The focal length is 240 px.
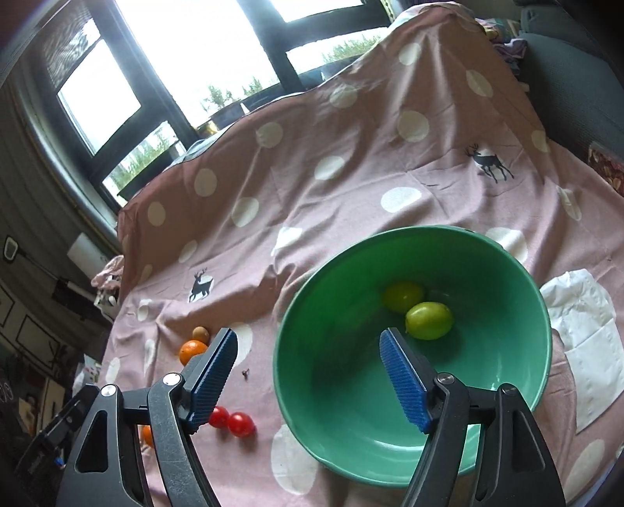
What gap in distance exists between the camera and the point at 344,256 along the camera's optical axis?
0.709ft

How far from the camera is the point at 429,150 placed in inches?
14.63

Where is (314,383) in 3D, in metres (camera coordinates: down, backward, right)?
(0.101, -0.194, 0.003)

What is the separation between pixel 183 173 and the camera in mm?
523

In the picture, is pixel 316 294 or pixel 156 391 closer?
pixel 156 391

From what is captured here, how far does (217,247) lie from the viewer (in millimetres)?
481

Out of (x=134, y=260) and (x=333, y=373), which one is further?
(x=134, y=260)

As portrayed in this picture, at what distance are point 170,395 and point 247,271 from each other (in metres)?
0.33

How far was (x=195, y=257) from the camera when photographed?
508 millimetres

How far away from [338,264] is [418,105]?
0.40m

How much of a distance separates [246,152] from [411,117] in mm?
373

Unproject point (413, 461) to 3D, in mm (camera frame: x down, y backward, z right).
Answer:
(142, -121, 75)

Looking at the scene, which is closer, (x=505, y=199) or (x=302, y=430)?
(x=302, y=430)

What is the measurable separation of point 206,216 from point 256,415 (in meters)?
0.48

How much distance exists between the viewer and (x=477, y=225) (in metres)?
0.25

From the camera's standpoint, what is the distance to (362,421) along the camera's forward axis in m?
0.17

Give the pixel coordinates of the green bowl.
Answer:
(518, 351)

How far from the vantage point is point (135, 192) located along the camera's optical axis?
1.09 metres
